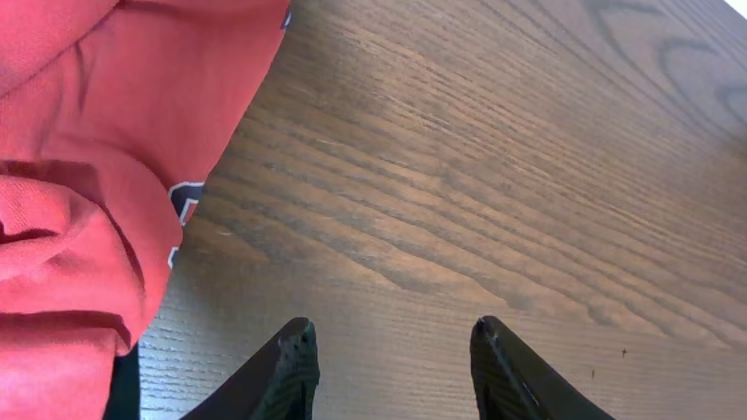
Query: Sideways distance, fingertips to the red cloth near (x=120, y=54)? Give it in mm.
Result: Relative to the jaws, the side-to-side position of the red cloth is 110 mm to the left.
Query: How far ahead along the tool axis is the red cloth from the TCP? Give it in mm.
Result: The red cloth lies ahead of the gripper tips, along the gripper axis, by 107 mm.
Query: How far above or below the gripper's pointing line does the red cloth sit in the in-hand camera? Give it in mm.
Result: On the wrist cam picture, the red cloth is away from where the fingers aim, vertically, by 44 mm up.
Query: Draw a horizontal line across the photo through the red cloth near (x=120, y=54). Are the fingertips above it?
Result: No.
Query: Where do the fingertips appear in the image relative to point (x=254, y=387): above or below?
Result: The fingertips appear above point (x=254, y=387) in the image.
